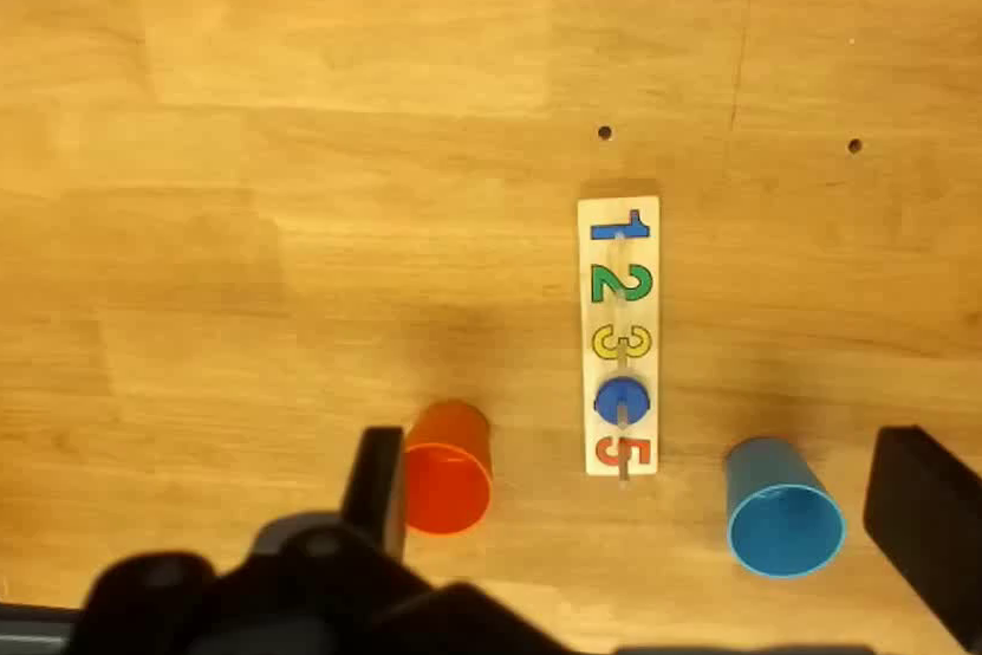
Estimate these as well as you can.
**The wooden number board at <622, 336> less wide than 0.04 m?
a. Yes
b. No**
b

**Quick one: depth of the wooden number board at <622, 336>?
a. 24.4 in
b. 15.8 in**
a

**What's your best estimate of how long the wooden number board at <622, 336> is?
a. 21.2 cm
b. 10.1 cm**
a

